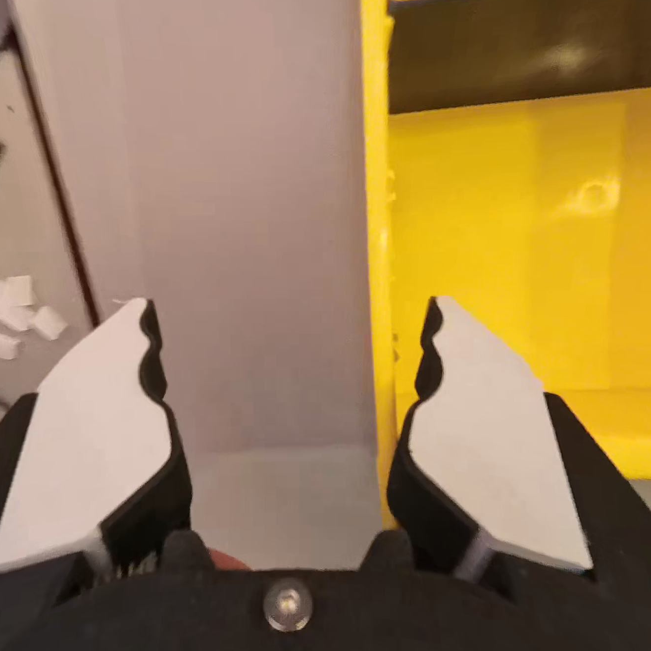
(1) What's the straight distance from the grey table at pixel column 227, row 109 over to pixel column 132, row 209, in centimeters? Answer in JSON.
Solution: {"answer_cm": 6.7}
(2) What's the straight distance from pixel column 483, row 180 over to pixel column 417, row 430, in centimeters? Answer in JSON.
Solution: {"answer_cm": 14.7}
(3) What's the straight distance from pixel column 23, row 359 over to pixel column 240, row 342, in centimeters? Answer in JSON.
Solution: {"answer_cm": 12.7}
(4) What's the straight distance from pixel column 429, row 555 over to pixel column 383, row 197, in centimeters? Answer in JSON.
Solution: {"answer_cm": 7.9}
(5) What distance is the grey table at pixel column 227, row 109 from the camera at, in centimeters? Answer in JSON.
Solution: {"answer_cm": 18.8}
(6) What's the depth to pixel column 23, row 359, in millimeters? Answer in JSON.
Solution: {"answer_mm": 209}
